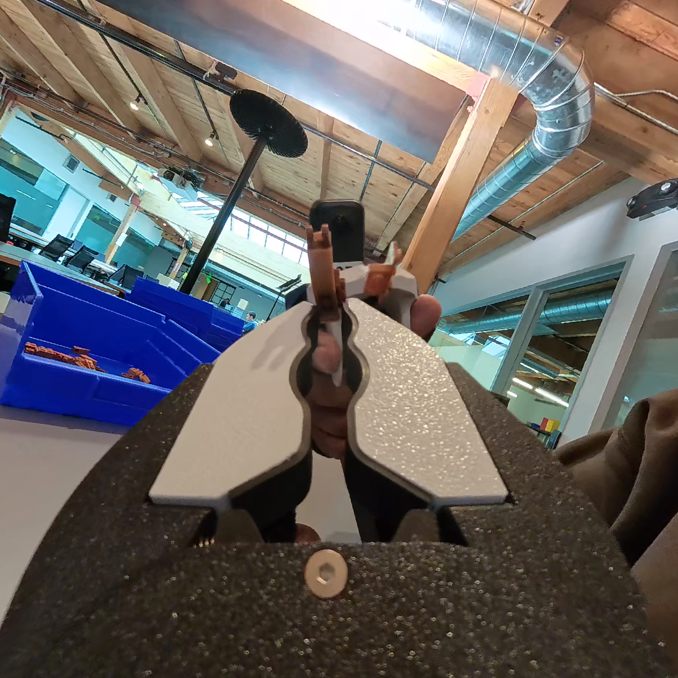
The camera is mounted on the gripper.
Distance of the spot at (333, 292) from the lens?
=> 0.12 m.
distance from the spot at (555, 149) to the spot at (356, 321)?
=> 2.51 m.
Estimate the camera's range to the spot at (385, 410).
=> 0.08 m.
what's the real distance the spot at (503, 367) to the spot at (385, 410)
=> 3.46 m.
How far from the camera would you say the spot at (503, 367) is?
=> 3.21 m.
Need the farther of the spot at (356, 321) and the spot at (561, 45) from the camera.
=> The spot at (561, 45).
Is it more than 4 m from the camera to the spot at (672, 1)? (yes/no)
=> No.
